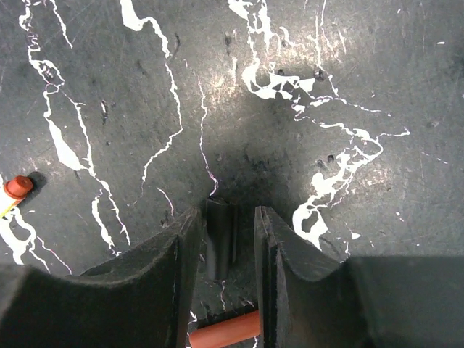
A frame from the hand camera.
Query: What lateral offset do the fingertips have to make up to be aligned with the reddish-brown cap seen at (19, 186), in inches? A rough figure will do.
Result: Left 4 inches
